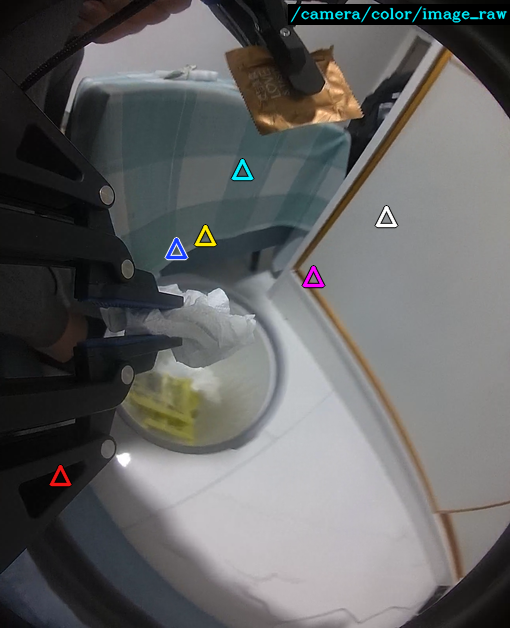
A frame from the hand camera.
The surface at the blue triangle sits 33.1 cm from the camera.
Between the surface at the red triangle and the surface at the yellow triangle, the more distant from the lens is the surface at the yellow triangle.
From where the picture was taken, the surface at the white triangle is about 30.2 cm away.
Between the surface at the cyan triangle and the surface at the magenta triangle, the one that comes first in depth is the surface at the cyan triangle.
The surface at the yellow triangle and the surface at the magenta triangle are 24.3 cm apart.
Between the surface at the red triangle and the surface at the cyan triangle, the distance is 34.8 cm.
